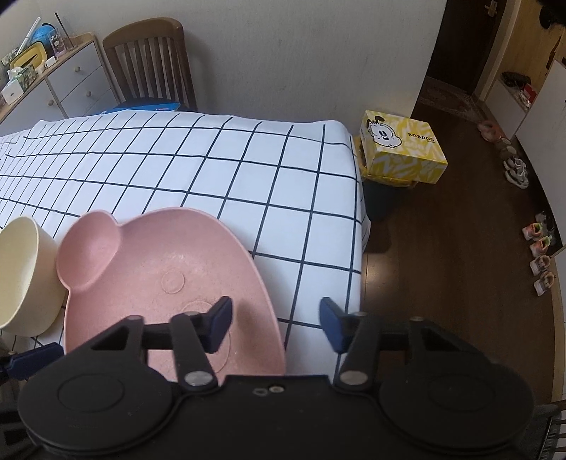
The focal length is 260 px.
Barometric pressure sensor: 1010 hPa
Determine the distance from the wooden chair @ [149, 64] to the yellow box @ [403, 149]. roughly 100.1 cm
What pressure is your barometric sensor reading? My barometric pressure sensor reads 1010 hPa.
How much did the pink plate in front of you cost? I can't tell the plate's price from a photo.
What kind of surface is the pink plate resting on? It is on a table covered with a white cloth that has a dark grid pattern.
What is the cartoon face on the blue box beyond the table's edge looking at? The box with the cartoon face is yellow, not blue.
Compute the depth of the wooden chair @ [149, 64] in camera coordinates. It's about 77.4 cm away.
